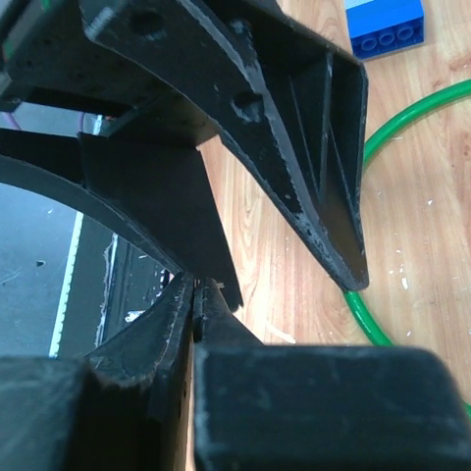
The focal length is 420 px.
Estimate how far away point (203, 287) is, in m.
0.132
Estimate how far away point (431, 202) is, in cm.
33.8
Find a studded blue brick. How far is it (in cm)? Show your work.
Pixel: (386, 22)
Opposite edges: (349, 29), (423, 29)
Span in pixels = 423 - 349 = 74 px
Real span ≈ 6.6 cm
Depth = focal length × real span / span in pixels = 420 × 6.6 / 74 = 37.5 cm
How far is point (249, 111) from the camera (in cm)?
11.3
